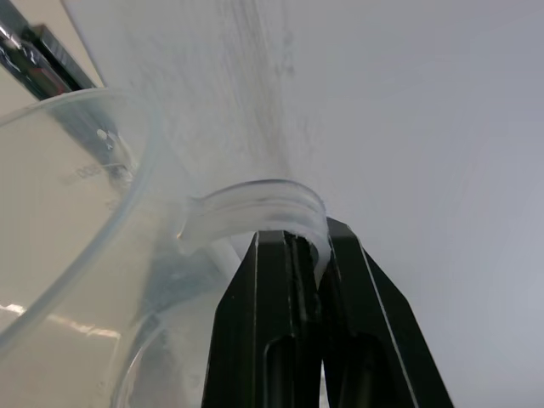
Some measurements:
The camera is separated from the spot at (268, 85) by 0.565 m.
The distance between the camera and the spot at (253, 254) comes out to 0.070 m.
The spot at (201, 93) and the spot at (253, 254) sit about 0.573 m from each other.
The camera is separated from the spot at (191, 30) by 0.525 m.
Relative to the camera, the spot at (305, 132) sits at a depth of 0.606 m.
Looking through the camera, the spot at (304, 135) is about 0.612 m away.
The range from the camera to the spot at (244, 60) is 0.549 m.
